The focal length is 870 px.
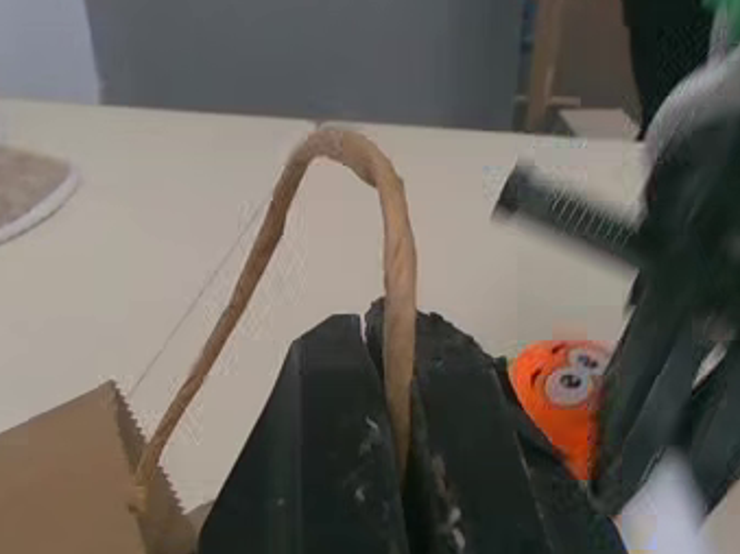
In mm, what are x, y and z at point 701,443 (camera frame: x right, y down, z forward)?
(64, 33, 172)

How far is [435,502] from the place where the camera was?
0.062m

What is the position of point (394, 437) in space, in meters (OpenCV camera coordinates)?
(0.002, 0.013, 0.069)

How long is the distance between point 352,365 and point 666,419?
114mm

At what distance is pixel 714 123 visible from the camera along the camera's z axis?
0.557 feet

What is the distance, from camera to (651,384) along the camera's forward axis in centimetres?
17.0

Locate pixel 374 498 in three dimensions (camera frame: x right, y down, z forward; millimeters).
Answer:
(0, 16, 61)

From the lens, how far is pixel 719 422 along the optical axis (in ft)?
0.569

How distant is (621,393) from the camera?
6.73 inches

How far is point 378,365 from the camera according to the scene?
76 millimetres

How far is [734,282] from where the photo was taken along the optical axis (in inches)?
6.75

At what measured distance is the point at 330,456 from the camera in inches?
2.51

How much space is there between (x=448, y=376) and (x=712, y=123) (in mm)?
120

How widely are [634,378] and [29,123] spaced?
0.652 metres

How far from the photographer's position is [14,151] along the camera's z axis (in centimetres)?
61.1
